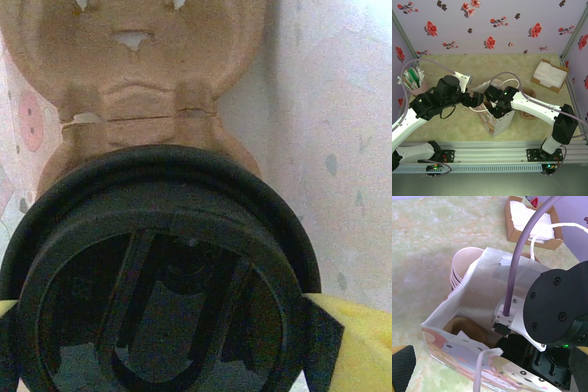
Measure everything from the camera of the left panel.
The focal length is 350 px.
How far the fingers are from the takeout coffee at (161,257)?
About 2.0 centimetres
